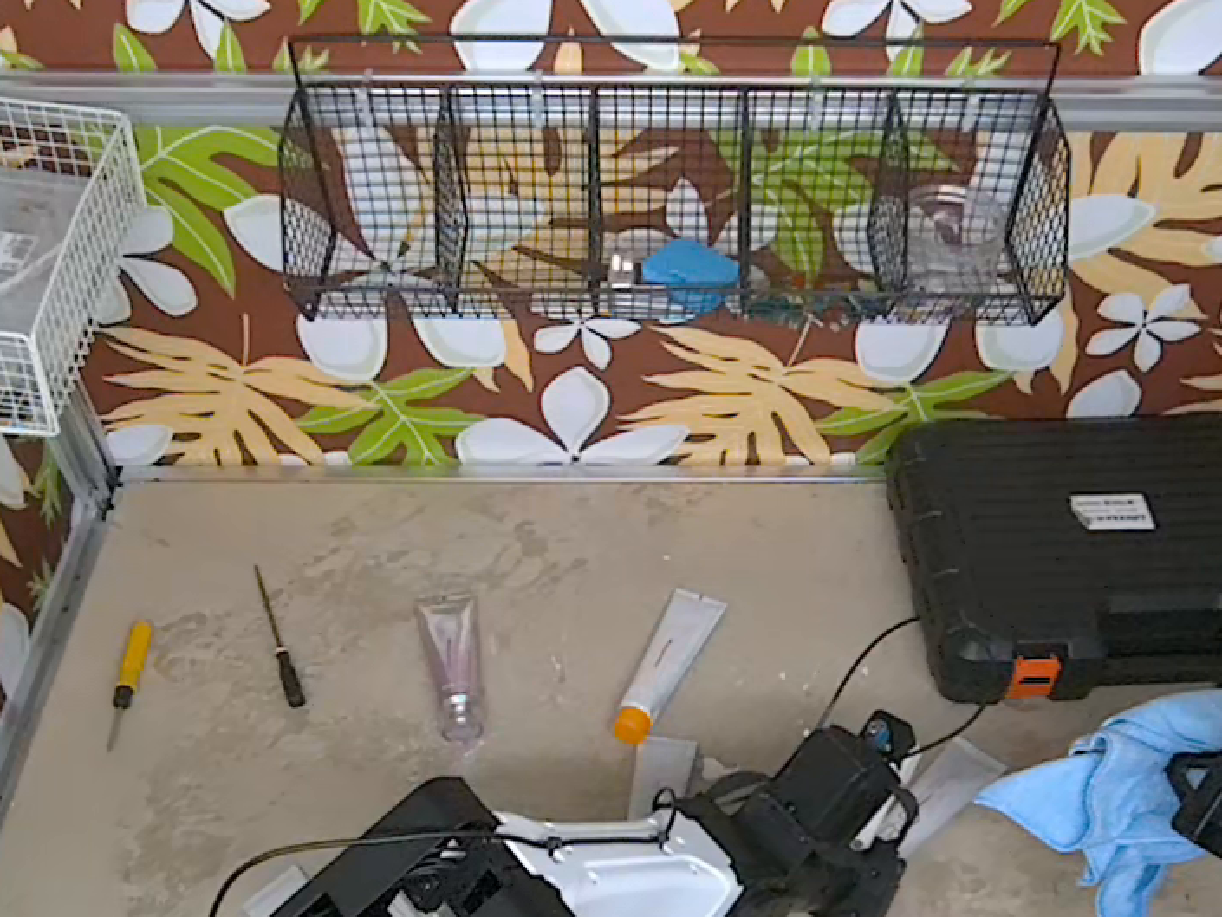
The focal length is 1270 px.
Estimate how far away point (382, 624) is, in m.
1.12
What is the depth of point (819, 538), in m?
1.20
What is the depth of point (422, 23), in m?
0.92
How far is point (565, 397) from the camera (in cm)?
120.7
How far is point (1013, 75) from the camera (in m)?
0.94
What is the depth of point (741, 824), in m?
0.78
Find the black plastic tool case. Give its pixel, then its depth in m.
(1068, 553), 1.102 m
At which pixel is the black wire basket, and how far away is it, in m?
(487, 181), 1.005 m
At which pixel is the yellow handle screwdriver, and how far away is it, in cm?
(139, 642), 109.3 cm
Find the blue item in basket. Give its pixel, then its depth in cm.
(694, 273), 96.3 cm
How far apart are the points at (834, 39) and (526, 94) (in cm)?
22.9
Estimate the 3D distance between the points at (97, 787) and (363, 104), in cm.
57.6
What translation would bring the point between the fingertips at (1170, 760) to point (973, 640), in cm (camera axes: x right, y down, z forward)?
-7.5, -7.1, 19.6
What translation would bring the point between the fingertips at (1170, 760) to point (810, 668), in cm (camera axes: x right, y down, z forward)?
-19.5, -4.5, 27.3
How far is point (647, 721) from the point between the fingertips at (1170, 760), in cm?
39.8
